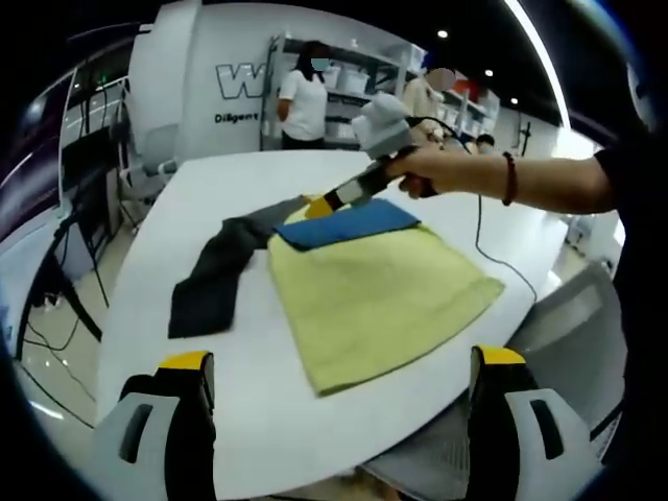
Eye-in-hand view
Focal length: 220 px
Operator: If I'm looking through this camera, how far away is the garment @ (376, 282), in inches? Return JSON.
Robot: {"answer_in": 12.4}
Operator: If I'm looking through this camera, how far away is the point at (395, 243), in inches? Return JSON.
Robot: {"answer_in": 16.0}
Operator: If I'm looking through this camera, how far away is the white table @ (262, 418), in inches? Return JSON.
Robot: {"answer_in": 5.7}
